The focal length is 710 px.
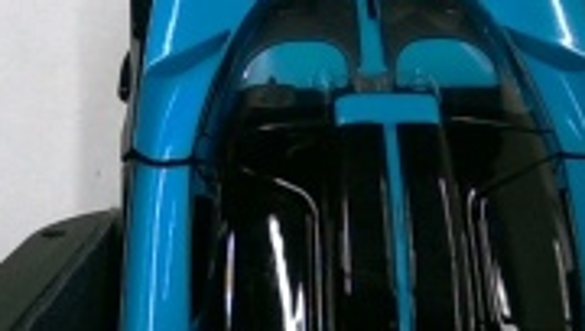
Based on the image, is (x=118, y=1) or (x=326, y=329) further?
(x=118, y=1)

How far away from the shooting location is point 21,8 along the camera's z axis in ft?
0.427

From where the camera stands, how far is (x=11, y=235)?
11.2cm

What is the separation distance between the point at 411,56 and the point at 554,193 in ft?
0.075

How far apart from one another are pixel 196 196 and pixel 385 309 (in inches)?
0.95

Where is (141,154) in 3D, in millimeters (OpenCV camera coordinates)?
(-17, -1, 80)

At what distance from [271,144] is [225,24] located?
1.8 centimetres

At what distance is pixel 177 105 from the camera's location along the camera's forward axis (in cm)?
8.2

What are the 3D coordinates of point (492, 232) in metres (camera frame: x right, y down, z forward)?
(0.021, 0.007, 0.073)

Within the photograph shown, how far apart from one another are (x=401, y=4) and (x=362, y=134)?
0.021m

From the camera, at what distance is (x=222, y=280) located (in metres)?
0.072

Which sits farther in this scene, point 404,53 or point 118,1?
point 118,1

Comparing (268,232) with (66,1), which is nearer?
(268,232)

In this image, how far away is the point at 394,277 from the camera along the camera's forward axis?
69mm

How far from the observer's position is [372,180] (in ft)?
0.240

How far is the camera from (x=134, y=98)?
8.3cm

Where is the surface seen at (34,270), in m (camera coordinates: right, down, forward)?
(-0.027, 0.011, 0.074)

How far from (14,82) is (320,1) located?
0.063 meters

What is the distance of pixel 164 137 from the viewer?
0.080 meters

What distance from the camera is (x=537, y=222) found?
7.4 centimetres
